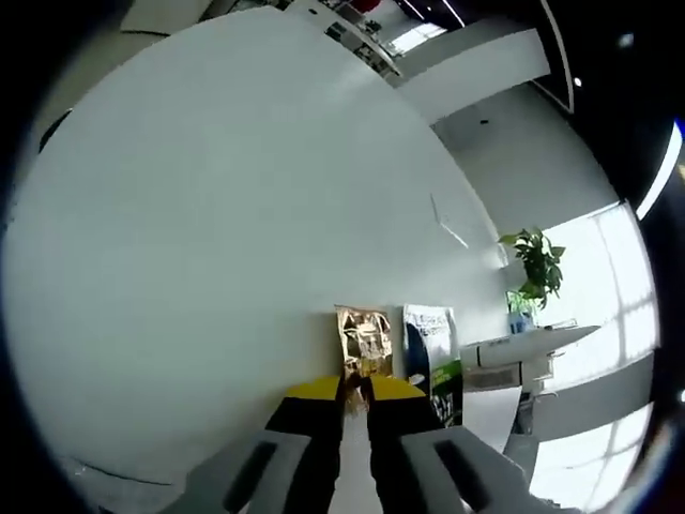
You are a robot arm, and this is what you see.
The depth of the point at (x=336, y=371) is 0.112 m.
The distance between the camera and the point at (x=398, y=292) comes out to 0.178 m.
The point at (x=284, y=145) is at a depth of 0.132 m.
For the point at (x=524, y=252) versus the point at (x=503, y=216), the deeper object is the point at (x=503, y=216).
